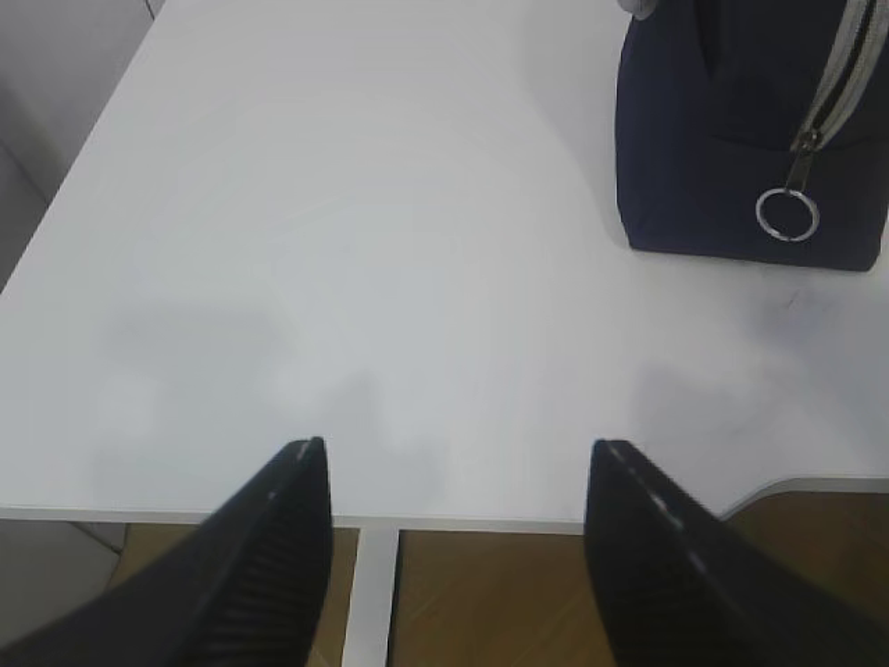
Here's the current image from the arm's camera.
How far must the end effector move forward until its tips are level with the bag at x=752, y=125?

Approx. 23.6 centimeters.

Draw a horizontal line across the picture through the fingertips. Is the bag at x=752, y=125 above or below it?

In the picture, the bag at x=752, y=125 is above the fingertips.

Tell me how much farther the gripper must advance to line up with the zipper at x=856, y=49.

About 20.7 centimeters, forward only.

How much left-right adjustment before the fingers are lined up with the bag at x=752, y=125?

Estimate: 14.2 centimeters to the right.

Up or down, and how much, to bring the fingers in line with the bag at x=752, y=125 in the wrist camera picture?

That's 3.8 centimeters up, gripper frame.

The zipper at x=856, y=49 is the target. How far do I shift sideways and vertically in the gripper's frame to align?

Move 16.8 centimeters to the right and 7.2 centimeters up.

